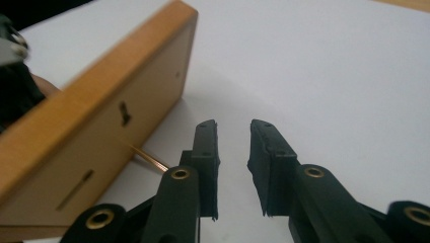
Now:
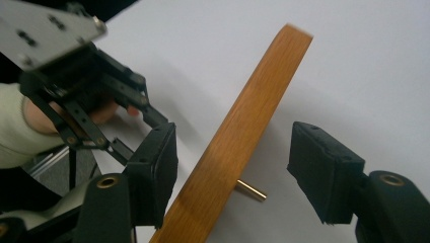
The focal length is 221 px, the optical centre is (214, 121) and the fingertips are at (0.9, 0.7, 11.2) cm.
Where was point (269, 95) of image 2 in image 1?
[150, 38]
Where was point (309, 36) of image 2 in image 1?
[194, 9]
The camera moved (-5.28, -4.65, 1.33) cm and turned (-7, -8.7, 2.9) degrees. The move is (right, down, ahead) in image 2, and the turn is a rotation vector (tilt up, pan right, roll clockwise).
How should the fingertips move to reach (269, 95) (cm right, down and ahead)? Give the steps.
Same point in image 1: (150, 38)
Lens distortion: small
With the camera's turn undone = (150, 38) rotated by (7, 8.7, -2.9) degrees = (178, 12)
Parallax in x = 178 − 269 = -91 px
Pixels from centre = 178 − 214 = -36 px
Depth = (focal length × move right − pixels from centre × move ahead) ÷ parallax = (221 × (-5.28) − (-36) × 1.33) ÷ (-91) = (-1166.88 − (-47.88)) ÷ (-91) = -1119 ÷ (-91) = 12.3 cm
Right of the camera = (x − centre x) × depth ÷ focal length = (269 − 214) × 12.3 ÷ 221 = 3.1 cm
Down from the camera = (y − centre y) × depth ÷ focal length = (95 − 121) × 12.3 ÷ 221 = -1.4 cm
Offset = (right, down, depth) − fingertips = (3.1, -1.4, 12.3) − (0.9, 0.7, 11.2) = (2.2, -2.1, 1.1) cm
Between the fingers? no
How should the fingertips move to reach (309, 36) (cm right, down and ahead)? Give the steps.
Same point in image 1: (194, 9)
Lens distortion: small
With the camera's turn undone = (194, 9) rotated by (7, 8.7, -2.9) degrees = (221, -26)
Parallax in x = 221 − 309 = -88 px
Pixels from centre = 221 − 214 = 7 px
Depth = (focal length × move right − pixels from centre × move ahead) ÷ parallax = (221 × (-5.28) − 7 × 1.33) ÷ (-88) = (-1166.88 − 9.31) ÷ (-88) = -1176.19 ÷ (-88) = 13.4 cm
Right of the camera = (x − centre x) × depth ÷ focal length = (309 − 214) × 13.4 ÷ 221 = 5.8 cm
Down from the camera = (y − centre y) × depth ÷ focal length = (36 − 121) × 13.4 ÷ 221 = -5.2 cm
Offset = (right, down, depth) − fingertips = (5.8, -5.2, 13.4) − (0.9, 0.7, 11.2) = (4.9, -5.9, 2.2) cm
Between the fingers? no
